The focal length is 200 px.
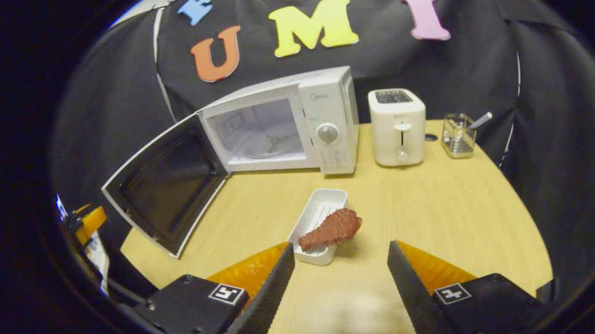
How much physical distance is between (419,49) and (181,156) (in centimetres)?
90.0

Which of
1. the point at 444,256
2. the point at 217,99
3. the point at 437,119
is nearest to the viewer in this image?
the point at 444,256

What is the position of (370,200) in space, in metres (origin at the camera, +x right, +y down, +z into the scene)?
(0.145, 0.079, 0.366)

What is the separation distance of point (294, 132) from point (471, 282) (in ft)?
1.983

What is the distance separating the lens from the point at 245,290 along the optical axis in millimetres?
76

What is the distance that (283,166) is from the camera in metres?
0.513

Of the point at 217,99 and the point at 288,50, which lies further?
the point at 217,99

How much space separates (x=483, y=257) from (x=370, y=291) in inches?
7.72

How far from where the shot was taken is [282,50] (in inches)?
27.48

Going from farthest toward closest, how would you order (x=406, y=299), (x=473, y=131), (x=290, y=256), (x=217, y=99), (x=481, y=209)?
(x=217, y=99)
(x=473, y=131)
(x=481, y=209)
(x=290, y=256)
(x=406, y=299)

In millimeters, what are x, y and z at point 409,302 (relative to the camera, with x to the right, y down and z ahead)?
(57, 89, 69)

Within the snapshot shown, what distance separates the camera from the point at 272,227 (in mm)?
372

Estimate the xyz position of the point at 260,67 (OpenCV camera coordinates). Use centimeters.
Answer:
(-18.8, -49.4, 74.5)

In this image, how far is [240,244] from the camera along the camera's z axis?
352 mm

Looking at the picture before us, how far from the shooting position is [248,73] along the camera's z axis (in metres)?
0.756

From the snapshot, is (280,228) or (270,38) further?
(270,38)

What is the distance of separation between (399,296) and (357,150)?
40.9 centimetres

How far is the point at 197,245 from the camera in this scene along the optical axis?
1.225ft

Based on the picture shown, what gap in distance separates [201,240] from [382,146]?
0.495 m

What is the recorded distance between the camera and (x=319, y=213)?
0.364 m

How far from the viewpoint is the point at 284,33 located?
0.649 m

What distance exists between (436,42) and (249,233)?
94.9 cm

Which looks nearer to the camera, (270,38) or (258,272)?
(258,272)
